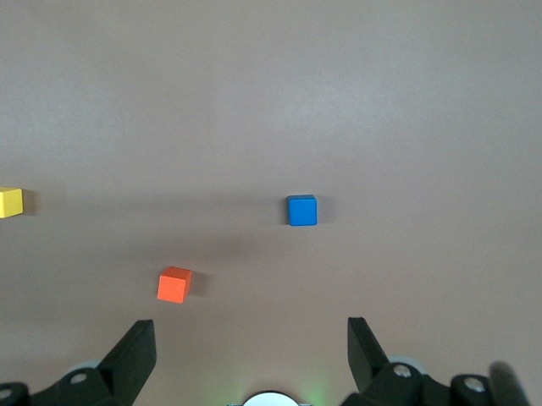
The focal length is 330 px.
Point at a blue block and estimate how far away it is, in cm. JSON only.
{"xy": [303, 205], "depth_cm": 58.7}
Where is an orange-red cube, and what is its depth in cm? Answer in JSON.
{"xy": [174, 287], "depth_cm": 62.2}
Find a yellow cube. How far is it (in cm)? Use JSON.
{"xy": [10, 196], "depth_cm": 61.4}
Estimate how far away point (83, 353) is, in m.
0.706
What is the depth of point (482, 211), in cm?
62.9
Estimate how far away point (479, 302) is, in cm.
66.3
